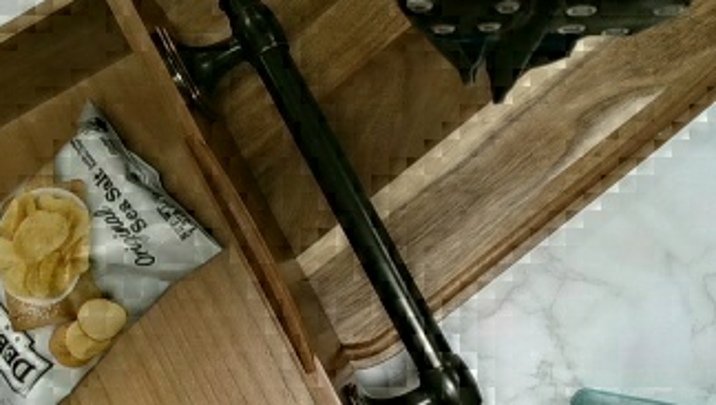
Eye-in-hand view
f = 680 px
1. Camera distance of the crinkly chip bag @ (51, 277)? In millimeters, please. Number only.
394
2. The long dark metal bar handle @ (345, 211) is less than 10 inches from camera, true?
no
